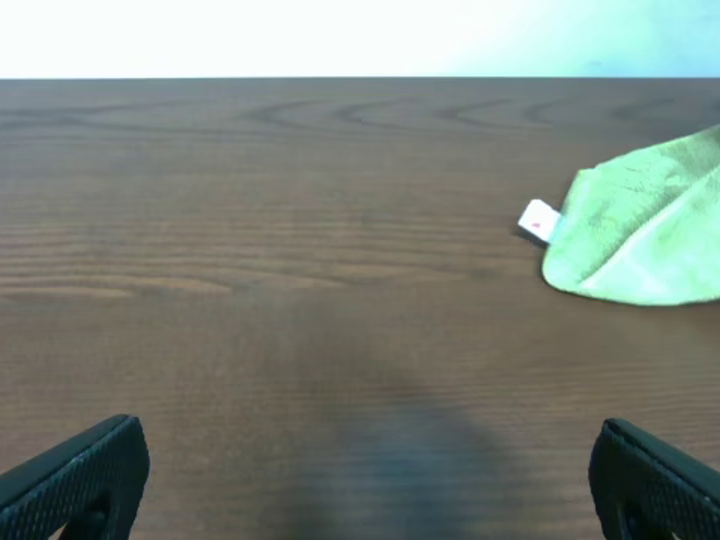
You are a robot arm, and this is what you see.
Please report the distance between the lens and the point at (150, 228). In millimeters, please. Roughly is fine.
365 millimetres

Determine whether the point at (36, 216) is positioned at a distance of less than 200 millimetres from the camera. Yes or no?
No

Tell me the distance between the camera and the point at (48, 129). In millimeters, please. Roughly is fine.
466 millimetres

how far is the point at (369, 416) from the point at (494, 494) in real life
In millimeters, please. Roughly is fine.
71 millimetres

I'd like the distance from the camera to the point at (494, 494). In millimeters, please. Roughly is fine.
229 millimetres

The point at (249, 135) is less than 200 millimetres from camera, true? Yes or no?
No

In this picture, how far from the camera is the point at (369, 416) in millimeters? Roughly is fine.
257 millimetres

